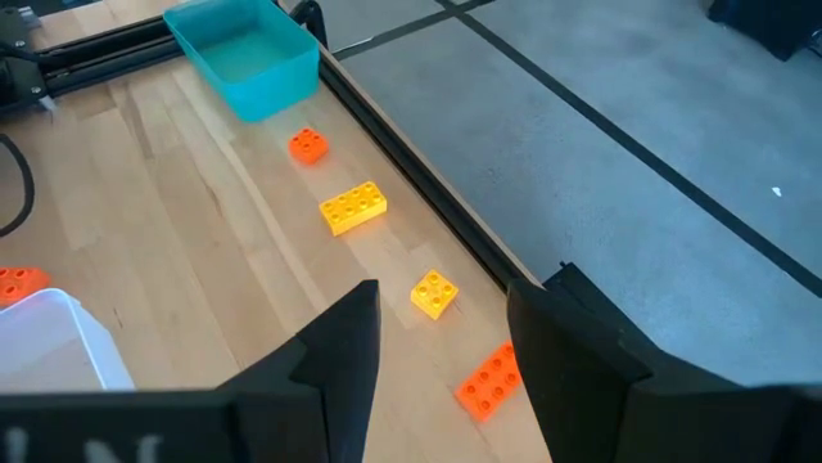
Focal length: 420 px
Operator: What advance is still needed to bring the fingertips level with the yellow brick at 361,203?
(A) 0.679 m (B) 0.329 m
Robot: (B) 0.329 m
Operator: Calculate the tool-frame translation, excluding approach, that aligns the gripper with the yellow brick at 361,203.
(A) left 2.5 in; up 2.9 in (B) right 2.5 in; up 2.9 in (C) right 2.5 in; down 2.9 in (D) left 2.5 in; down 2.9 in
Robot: (D) left 2.5 in; down 2.9 in
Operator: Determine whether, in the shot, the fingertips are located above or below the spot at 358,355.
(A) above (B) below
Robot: (A) above
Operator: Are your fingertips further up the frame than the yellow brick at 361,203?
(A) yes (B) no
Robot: (B) no
